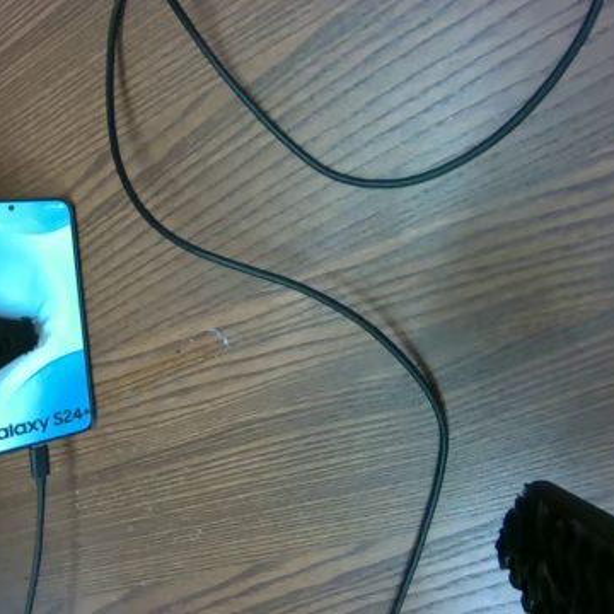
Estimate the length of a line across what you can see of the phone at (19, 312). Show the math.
Physical size ≈ 15.6 cm
Endpoints: (8, 202), (32, 443)
Size in the image = √((32 - 8)² + (443 - 202)²) = 242 px
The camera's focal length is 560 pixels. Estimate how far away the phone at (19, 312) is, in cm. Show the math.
Distance from the camera = focal length · physical size / size in the image = 560 · 15.6 / 242 = 36.1 cm
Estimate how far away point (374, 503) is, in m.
0.326
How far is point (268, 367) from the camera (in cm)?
33.5
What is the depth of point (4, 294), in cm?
34.6
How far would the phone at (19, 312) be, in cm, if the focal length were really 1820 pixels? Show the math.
Distance from the camera = focal length · physical size / size in the image = 1820 · 15.6 / 242 = 117.3 cm
